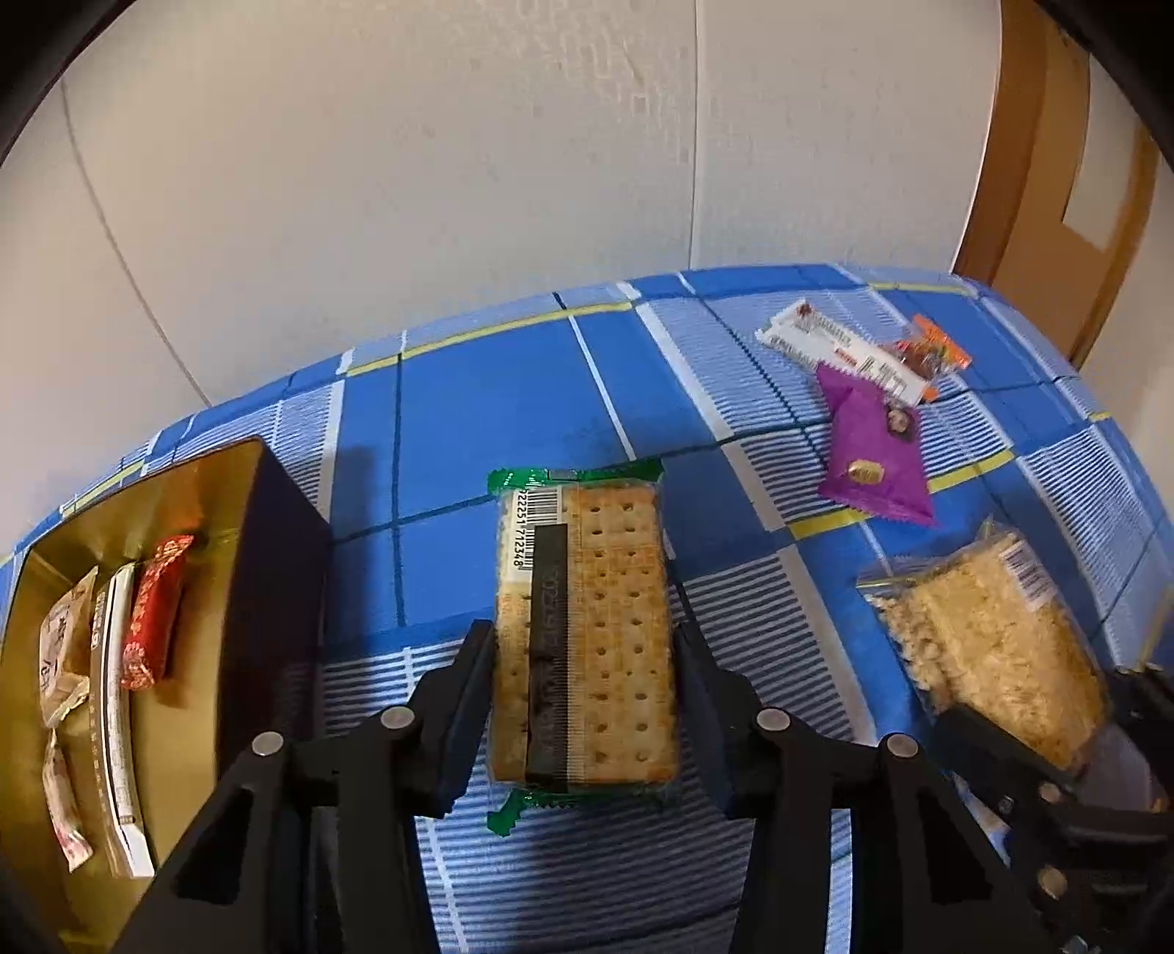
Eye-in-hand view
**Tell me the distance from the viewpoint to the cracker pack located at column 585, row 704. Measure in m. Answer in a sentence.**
The distance between the lens and the cracker pack located at column 585, row 704 is 0.102 m.

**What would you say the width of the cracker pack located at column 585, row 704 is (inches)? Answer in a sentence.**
In reality, the cracker pack located at column 585, row 704 is 1.8 in wide.

